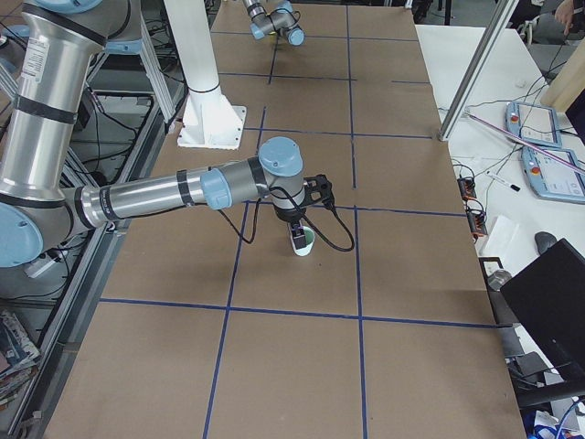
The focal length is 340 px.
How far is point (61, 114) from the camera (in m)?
0.560
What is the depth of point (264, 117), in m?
1.531
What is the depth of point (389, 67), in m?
1.776
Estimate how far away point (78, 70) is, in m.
0.556
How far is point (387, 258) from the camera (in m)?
1.122
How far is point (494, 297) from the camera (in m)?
1.070
